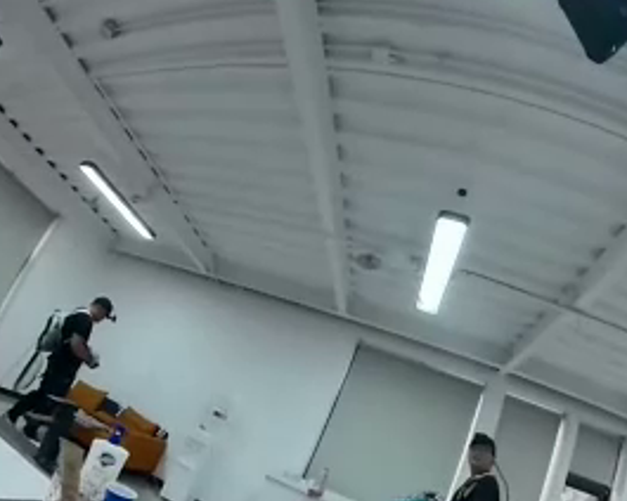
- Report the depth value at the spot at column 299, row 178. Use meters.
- Around 2.90 metres.
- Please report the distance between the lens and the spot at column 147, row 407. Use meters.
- Maybe 3.87 metres.
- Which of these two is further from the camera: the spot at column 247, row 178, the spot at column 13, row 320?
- The more distant is the spot at column 13, row 320.
